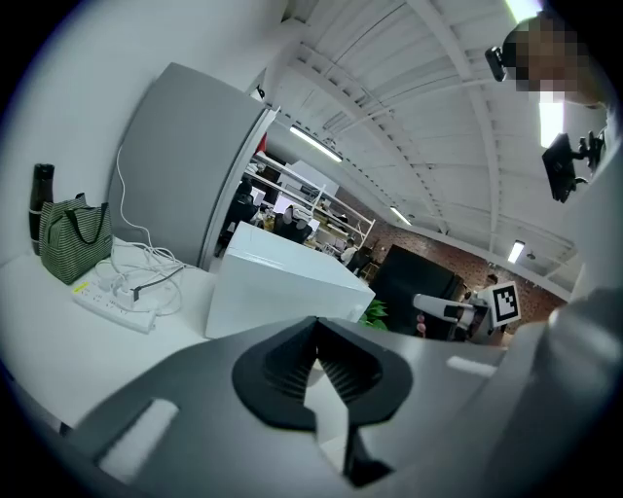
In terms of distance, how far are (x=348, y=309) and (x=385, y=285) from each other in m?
0.375

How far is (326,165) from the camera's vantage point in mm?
3629

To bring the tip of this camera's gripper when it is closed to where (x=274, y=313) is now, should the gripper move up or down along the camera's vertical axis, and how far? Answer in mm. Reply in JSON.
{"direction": "down", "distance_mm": 104}

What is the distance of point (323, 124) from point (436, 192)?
2683mm

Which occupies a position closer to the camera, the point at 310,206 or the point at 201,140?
the point at 201,140

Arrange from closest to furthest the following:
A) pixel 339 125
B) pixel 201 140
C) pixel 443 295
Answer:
pixel 201 140 < pixel 443 295 < pixel 339 125

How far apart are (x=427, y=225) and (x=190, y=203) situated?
5.452 meters

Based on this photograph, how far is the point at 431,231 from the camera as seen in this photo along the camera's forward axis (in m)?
3.962

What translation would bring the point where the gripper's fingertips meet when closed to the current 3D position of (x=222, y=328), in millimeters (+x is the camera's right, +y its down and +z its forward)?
(-223, 138, 182)

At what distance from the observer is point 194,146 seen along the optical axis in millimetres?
402

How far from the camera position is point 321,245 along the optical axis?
3650 millimetres

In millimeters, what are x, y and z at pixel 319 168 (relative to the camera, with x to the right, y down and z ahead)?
(177, -2106, 3616)

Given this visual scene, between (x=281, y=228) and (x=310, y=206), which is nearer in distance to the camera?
(x=281, y=228)

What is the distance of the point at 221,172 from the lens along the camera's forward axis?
1.622ft

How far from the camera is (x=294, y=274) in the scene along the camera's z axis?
311 mm

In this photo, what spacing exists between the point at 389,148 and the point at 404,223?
3.374 metres

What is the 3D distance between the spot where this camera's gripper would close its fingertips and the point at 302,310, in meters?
0.273

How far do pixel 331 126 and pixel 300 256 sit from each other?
9.760ft

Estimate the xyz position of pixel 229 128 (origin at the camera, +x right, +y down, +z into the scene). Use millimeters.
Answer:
(-328, -468, 436)

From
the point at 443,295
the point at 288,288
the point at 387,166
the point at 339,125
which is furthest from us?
the point at 387,166

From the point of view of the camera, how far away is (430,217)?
11.574 ft

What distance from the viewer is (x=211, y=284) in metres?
0.473

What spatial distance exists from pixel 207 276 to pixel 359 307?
0.566m

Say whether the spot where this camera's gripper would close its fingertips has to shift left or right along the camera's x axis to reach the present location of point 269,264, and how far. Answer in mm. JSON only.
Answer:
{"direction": "left", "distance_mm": 96}

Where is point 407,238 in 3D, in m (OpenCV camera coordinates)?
(3.276, -0.323, 4.606)

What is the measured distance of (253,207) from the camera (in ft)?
6.204

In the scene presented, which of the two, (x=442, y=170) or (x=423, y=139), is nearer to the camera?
(x=423, y=139)
